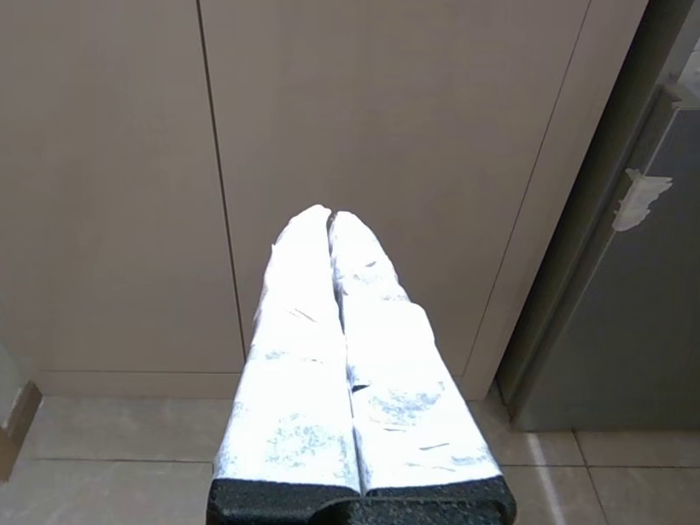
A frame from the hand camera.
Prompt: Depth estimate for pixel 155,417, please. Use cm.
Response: 120.1 centimeters.

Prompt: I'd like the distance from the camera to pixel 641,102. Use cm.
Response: 75.3 centimeters.

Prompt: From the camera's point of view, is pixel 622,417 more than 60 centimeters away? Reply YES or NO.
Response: YES.

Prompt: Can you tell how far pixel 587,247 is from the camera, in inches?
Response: 34.6 inches.

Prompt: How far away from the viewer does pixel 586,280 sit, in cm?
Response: 88.6 centimeters.

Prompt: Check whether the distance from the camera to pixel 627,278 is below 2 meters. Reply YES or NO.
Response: YES.

